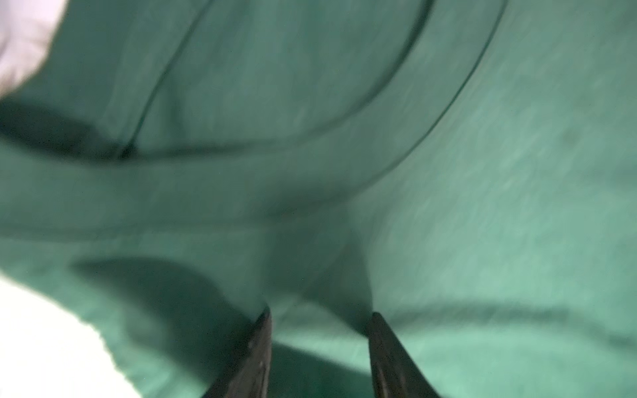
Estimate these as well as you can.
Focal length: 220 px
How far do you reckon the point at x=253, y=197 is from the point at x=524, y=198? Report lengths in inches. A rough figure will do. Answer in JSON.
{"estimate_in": 4}
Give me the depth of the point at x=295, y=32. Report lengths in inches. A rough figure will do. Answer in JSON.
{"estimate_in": 3}
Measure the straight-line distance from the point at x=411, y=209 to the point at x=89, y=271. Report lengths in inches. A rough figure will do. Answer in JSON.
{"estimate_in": 5}
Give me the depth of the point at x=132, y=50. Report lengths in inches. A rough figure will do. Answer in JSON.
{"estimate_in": 3}
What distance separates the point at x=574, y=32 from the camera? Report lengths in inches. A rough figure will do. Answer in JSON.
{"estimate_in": 3}
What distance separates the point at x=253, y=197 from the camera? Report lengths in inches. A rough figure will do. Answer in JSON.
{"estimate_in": 3}
